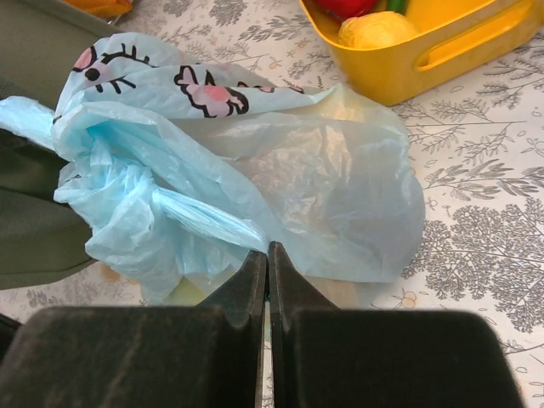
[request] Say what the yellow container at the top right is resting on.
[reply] The yellow container is resting on a surface with a printed leaf and flower pattern.
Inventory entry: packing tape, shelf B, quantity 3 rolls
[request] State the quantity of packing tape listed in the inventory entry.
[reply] The entry lists 3 rolls of packing tape.
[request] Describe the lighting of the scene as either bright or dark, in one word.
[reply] Bright
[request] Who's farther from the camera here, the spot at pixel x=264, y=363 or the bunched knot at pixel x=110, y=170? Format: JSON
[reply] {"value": "bunched knot at pixel x=110, y=170"}
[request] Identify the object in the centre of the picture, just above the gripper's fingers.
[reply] It is a light blue, translucent plastic bag.
